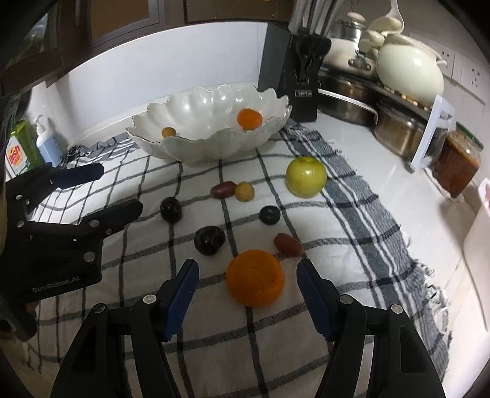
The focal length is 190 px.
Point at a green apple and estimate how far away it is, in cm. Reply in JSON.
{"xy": [305, 176], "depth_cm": 19.3}
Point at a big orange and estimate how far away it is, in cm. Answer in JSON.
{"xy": [255, 278], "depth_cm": 12.5}
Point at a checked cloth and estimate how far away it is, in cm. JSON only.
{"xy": [138, 269], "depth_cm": 16.0}
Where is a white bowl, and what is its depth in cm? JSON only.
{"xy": [171, 147], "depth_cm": 20.3}
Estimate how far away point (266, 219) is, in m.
0.192
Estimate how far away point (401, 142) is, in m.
0.275
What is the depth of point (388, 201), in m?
0.213
